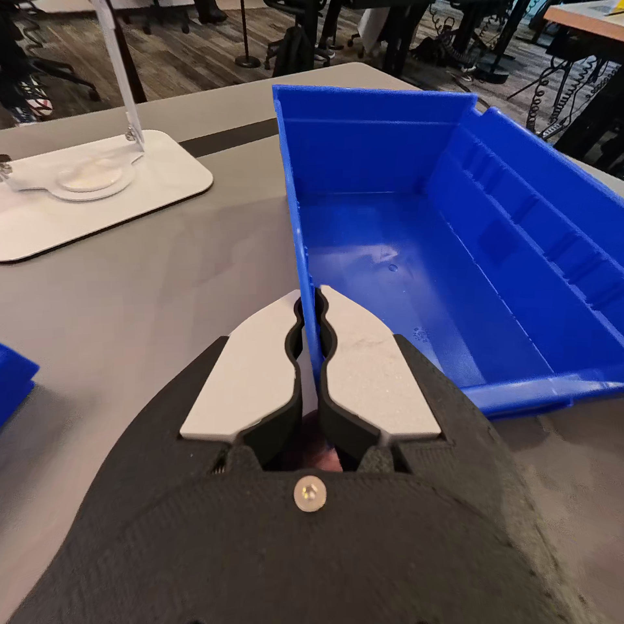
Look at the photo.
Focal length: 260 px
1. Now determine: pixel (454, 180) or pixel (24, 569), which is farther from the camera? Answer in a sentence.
Depth comparison of pixel (454, 180) and pixel (24, 569): the farther is pixel (454, 180).
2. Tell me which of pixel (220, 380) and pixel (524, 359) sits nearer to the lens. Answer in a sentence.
Checking pixel (220, 380) against pixel (524, 359), the one with less depth is pixel (220, 380).
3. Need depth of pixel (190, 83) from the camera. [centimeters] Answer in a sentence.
The distance from the camera to pixel (190, 83) is 219.4 cm.
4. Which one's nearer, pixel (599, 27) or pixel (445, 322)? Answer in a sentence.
Checking pixel (599, 27) against pixel (445, 322), the one with less depth is pixel (445, 322).
